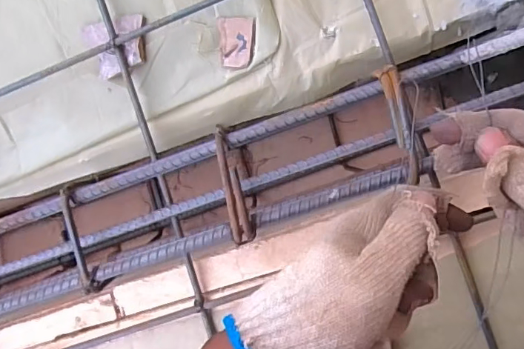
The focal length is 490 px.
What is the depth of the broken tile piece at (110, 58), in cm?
47.1
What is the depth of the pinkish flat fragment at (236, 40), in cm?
46.1
